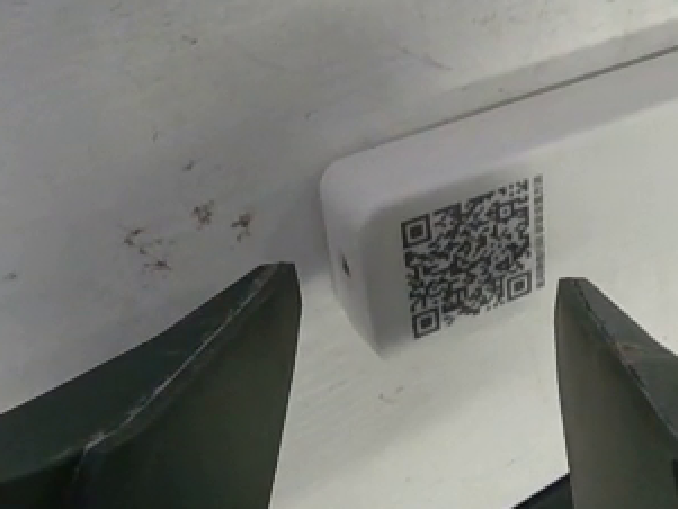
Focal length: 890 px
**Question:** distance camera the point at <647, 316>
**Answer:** 21.9 cm

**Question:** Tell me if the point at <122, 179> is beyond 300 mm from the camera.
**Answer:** No

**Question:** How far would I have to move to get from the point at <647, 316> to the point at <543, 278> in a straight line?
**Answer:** 6.7 cm

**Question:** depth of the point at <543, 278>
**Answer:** 16.5 cm

